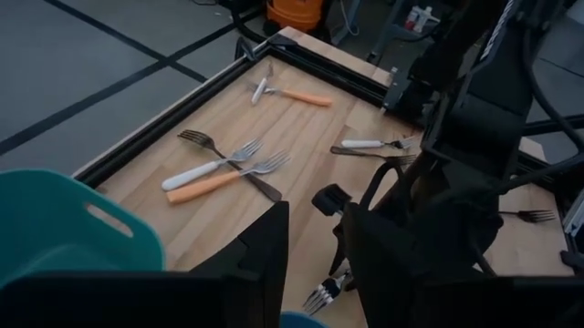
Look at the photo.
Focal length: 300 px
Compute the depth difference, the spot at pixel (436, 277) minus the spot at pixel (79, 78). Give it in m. -1.676 meters.
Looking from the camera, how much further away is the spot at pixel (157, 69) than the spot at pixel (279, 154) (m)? 1.427 meters.
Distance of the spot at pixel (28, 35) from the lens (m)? 1.865 meters.
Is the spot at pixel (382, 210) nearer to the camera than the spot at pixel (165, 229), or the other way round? The spot at pixel (382, 210).
